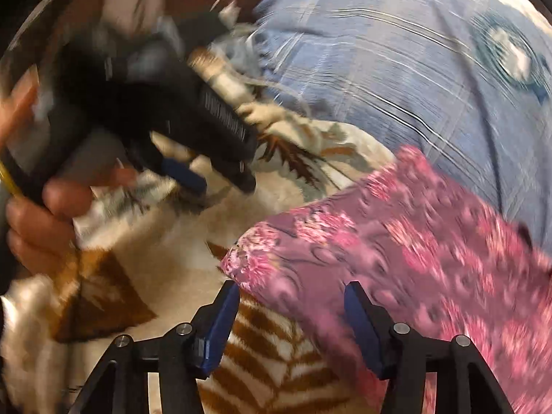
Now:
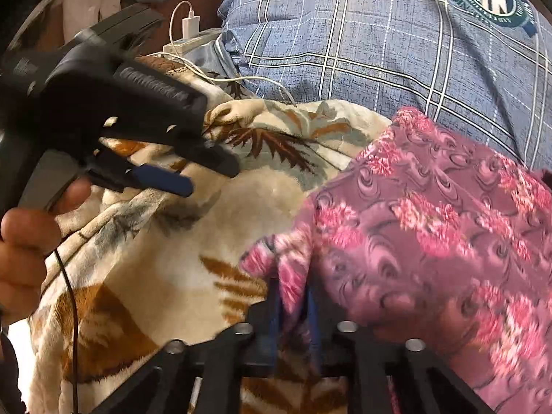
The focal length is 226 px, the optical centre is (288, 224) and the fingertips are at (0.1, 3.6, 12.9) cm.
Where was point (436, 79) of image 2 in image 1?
[442, 126]
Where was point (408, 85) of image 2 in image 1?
[416, 126]
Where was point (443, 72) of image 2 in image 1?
[451, 120]
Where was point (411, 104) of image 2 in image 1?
[414, 143]
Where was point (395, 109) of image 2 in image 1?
[398, 144]
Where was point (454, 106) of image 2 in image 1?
[452, 153]
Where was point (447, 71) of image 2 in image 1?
[454, 120]
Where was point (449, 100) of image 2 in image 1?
[449, 147]
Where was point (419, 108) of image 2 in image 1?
[420, 148]
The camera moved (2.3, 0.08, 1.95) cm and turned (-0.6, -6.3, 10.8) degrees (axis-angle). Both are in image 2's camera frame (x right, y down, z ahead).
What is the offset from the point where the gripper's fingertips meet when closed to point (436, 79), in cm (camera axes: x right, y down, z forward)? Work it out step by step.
In image 1: (442, 126)
Lens distortion: too large to triangulate
Depth by eye: about 16.8 cm
Right of the camera: about 16.2 cm
Down from the camera: about -15.9 cm
From the fingertips = (right, down, depth) - fingertips = (16.2, -15.9, 16.8) - (0.1, 3.6, 12.9) = (16.1, -19.5, 3.9) cm
If I closed now, would that point be between the fingertips? no
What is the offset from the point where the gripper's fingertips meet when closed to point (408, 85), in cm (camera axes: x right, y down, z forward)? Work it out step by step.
In image 1: (416, 126)
Lens distortion: too large to triangulate
Depth by eye: about 19.2 cm
Right of the camera: about 13.6 cm
Down from the camera: about -15.7 cm
From the fingertips = (right, down, depth) - fingertips = (13.6, -15.7, 19.2) - (0.1, 3.6, 12.9) = (13.5, -19.3, 6.3) cm
If I closed now, would that point be between the fingertips? no
